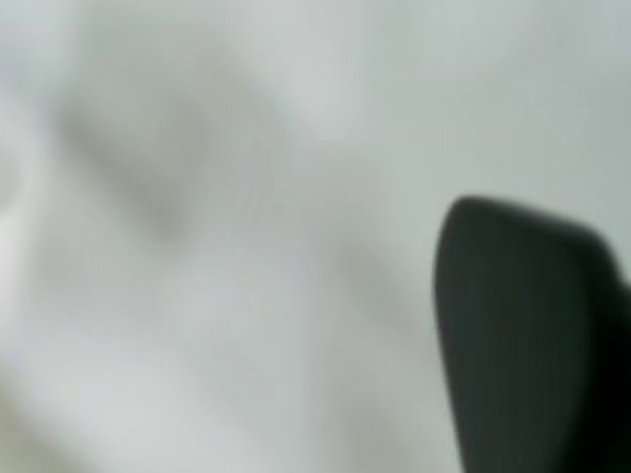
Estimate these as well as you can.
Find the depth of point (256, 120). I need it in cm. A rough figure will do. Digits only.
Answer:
19
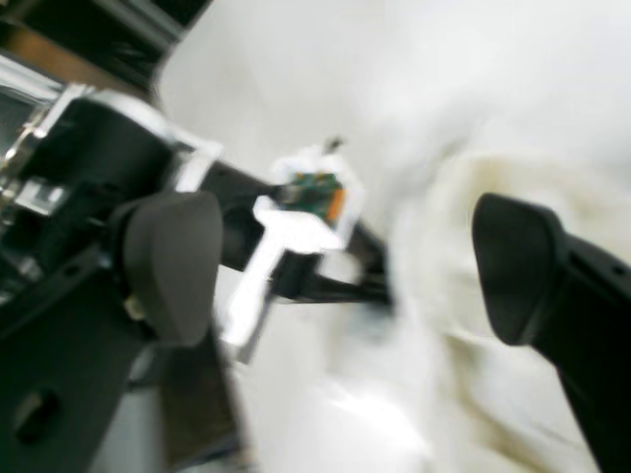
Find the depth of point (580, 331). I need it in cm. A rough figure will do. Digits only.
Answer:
6
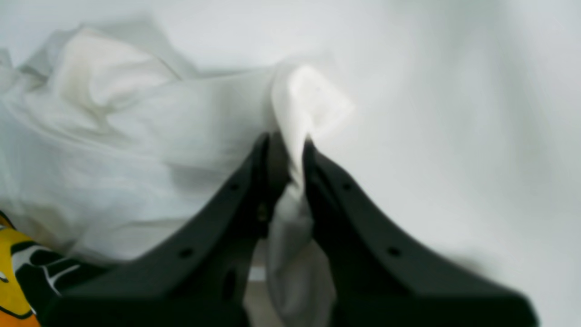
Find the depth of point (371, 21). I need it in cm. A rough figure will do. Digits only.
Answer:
11
